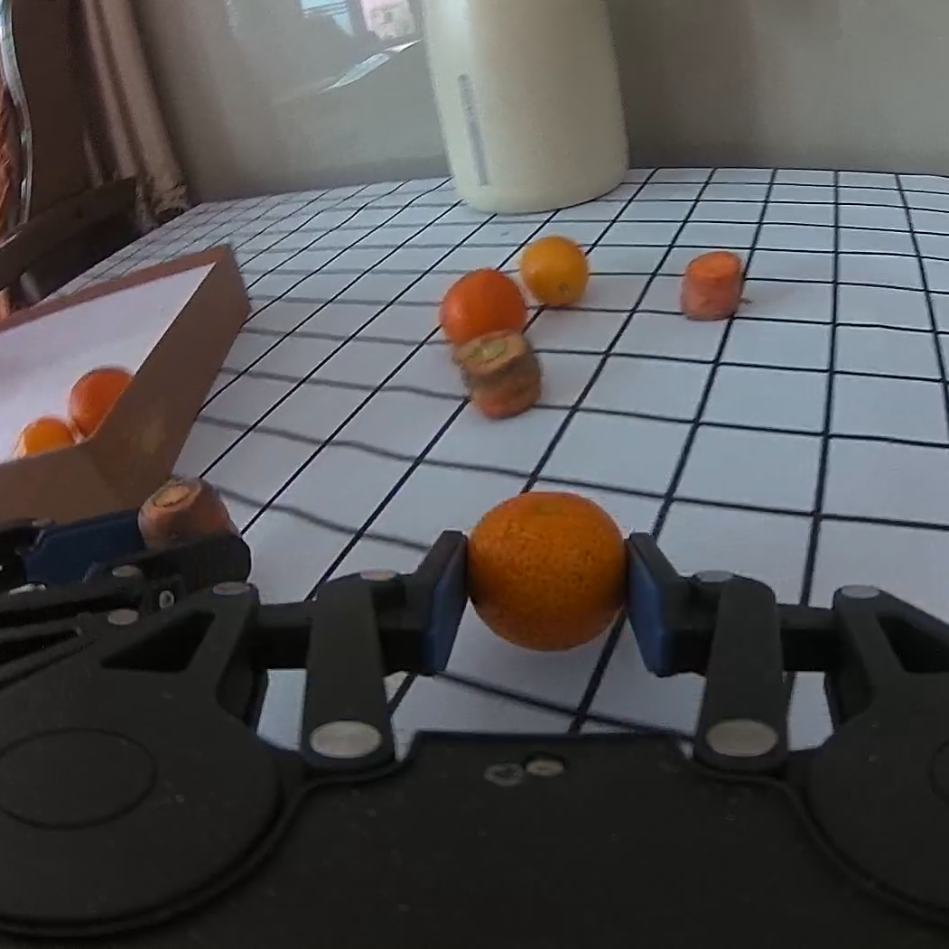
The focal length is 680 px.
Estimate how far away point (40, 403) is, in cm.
34.5
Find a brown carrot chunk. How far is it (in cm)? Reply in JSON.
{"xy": [715, 274], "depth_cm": 28.8}
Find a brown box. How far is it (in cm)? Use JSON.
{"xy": [128, 327], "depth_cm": 39.2}
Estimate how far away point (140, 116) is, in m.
0.691
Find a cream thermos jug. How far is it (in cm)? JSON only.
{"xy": [515, 17], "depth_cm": 38.9}
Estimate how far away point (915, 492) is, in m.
0.190
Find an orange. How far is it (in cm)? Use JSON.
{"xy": [544, 555], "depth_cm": 12.4}
